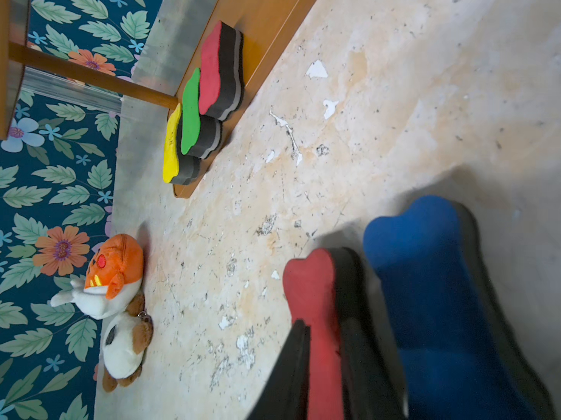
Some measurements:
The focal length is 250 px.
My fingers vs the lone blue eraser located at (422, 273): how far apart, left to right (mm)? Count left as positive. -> -31
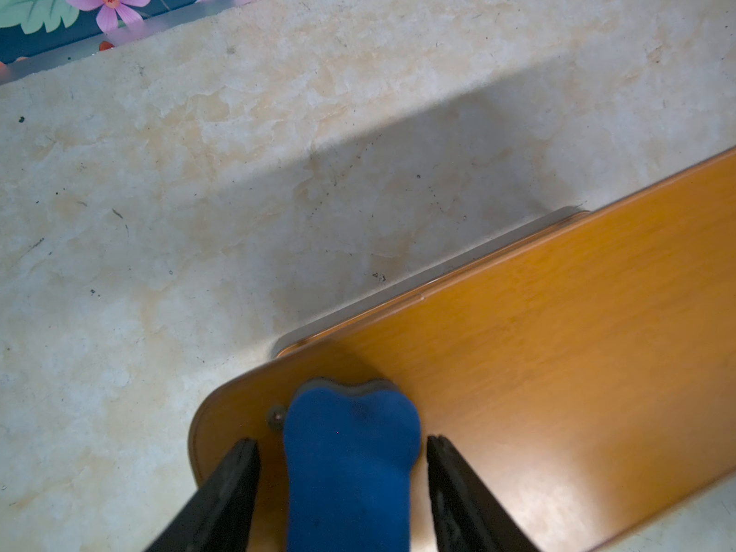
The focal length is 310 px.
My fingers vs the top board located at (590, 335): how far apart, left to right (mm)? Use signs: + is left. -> -86
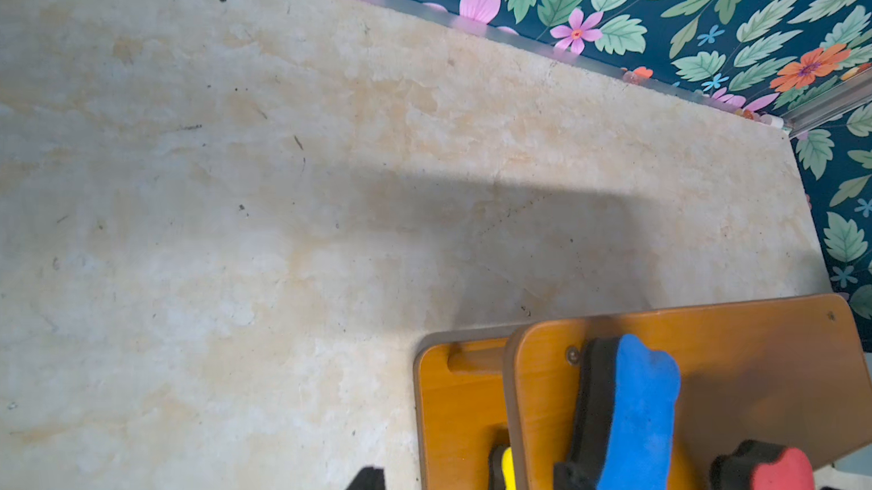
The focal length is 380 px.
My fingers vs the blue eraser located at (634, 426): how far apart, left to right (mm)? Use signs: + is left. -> -62
